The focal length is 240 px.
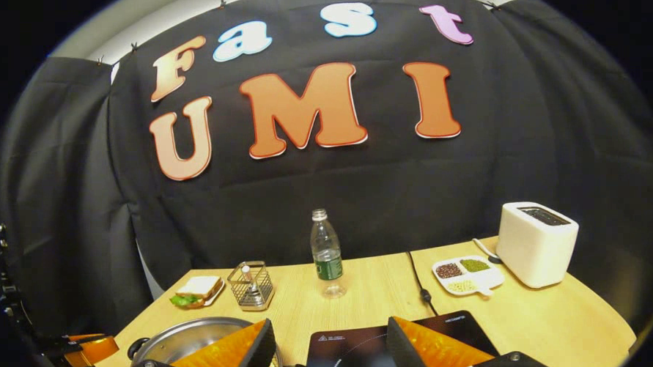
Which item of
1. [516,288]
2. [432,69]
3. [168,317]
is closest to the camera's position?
[516,288]

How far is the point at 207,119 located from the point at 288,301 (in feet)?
2.285

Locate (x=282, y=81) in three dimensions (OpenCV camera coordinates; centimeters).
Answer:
(-13.8, -38.2, 69.2)

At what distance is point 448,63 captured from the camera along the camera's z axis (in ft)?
2.120

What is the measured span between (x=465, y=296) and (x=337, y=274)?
296 mm

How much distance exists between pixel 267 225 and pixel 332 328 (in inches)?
18.40

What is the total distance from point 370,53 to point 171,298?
1.042 metres

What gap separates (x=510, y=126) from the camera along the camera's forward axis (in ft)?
2.097

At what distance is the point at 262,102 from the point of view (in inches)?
27.61

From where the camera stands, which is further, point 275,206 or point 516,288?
point 275,206

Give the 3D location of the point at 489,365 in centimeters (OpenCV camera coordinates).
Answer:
(7.1, 8.1, 4.9)

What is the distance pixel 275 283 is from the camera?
610 mm

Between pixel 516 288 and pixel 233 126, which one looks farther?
pixel 233 126

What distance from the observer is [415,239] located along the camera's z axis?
729 mm

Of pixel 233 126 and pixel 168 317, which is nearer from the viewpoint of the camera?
pixel 168 317

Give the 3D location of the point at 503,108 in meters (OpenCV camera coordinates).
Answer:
(0.632, -0.350, 0.635)

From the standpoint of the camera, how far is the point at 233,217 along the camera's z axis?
2.497 feet

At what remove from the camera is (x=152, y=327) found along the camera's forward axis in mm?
378

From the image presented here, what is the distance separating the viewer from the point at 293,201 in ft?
2.444

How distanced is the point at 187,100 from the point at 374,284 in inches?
35.65

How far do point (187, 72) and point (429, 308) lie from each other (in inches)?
43.51

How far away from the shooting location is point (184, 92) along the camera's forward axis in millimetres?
687

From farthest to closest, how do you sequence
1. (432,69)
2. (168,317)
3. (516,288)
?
(432,69) > (168,317) > (516,288)
